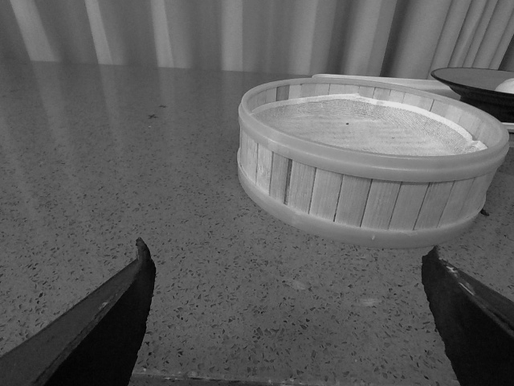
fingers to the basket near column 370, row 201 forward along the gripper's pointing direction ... 9.6 cm
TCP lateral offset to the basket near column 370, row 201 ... right by 6.3 cm
